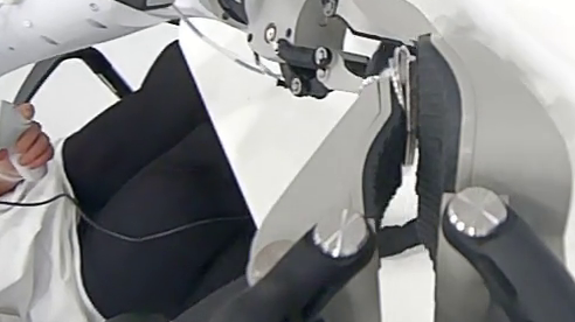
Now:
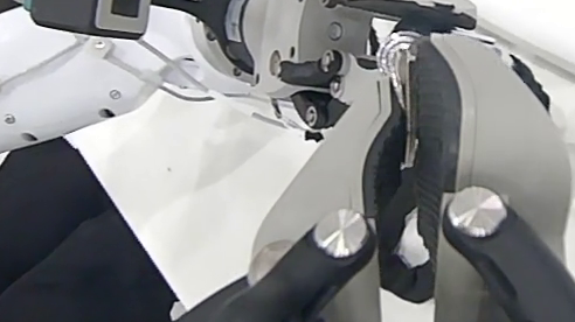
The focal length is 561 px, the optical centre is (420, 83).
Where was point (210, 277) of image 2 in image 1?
[268, 189]
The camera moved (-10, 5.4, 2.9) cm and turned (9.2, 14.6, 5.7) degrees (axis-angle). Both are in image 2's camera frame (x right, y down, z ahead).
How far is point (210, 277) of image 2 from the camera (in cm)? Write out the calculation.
Match in image 1: (268, 189)
Lens distortion: small
Corrected for the turn = (268, 189) rotated by (-9.2, -14.6, -5.7) degrees = (105, 330)
Disparity in x = 105 - 210 = -105 px
Pixels from centre = 105 - 420 = -315 px
Depth = (focal length * move right - pixels from centre * move ahead) / disparity = (561 * (-10) - (-315) * 2.9) / (-105) = (-5610 - (-913.5)) / (-105) = -4696.5 / (-105) = 44.7 cm
